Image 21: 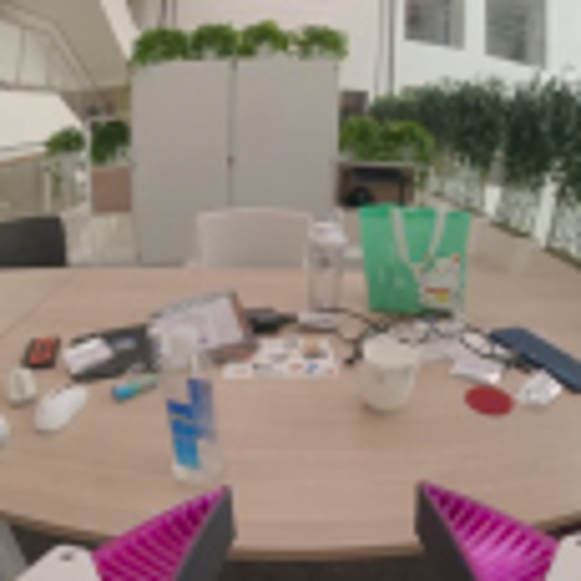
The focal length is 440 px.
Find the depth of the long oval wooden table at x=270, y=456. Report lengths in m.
0.6 m
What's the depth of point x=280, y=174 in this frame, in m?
3.3 m
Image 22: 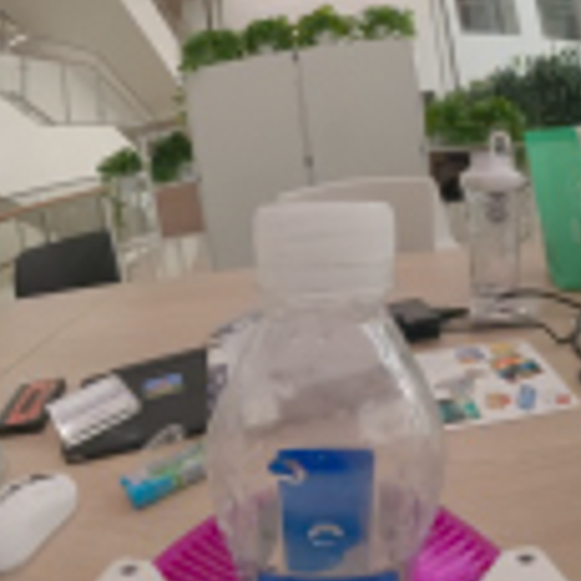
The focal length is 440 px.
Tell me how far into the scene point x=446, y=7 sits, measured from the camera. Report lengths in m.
6.0 m
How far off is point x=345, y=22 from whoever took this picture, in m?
2.7 m
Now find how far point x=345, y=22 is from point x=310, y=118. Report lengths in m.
0.8 m
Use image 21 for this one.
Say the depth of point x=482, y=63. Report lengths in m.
6.1 m
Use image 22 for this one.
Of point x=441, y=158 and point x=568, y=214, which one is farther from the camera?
Point x=441, y=158
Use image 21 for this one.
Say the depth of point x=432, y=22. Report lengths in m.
6.4 m
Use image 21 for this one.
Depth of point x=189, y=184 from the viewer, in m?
3.2 m
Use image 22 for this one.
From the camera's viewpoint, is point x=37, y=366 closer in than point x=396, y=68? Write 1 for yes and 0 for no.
1
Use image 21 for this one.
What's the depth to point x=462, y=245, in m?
1.0 m
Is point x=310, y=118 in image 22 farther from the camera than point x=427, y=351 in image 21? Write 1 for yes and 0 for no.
1
